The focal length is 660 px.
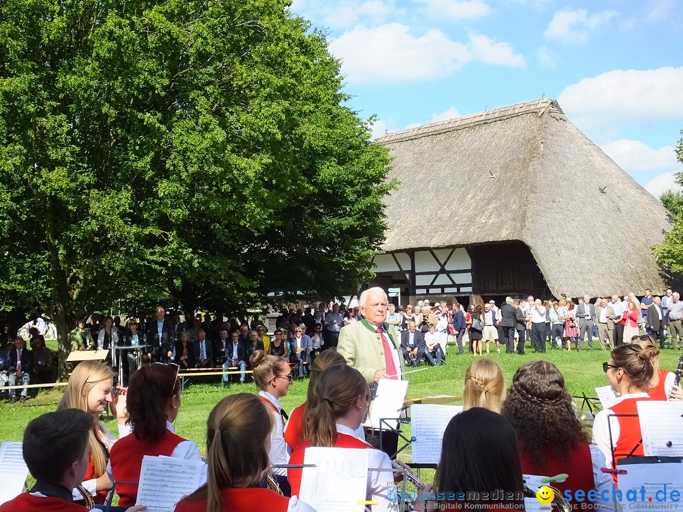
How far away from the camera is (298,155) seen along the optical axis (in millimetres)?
17172

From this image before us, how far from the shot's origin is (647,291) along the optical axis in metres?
21.4

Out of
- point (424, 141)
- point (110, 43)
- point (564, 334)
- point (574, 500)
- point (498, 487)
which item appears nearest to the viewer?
point (498, 487)

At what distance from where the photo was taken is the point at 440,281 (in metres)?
30.5

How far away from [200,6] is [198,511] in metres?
13.9

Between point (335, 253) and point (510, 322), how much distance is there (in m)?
6.03

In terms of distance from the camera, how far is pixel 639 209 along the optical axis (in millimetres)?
33625

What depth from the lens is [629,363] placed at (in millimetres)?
4469

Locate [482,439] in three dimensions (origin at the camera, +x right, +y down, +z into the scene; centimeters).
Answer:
(50, 65, 233)

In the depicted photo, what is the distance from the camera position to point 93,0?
13.0 metres

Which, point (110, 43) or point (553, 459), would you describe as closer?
point (553, 459)

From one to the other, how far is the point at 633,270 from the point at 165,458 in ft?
99.6

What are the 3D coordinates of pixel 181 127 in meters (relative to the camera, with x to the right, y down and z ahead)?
(-3.22, -2.59, 13.23)

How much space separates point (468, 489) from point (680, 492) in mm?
1442

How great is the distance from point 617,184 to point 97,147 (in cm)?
2804

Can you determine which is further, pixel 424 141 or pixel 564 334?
pixel 424 141

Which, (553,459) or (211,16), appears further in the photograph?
(211,16)

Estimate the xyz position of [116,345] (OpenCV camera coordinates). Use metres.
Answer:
(-5.21, 2.07, 15.18)

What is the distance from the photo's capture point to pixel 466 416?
2420 millimetres

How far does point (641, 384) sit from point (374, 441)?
2.05m

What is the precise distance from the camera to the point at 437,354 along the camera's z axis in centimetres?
1853

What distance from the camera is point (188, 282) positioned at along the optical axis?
19359 mm

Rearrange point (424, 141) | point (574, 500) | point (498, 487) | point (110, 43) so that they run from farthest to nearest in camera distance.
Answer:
point (424, 141) > point (110, 43) > point (574, 500) > point (498, 487)
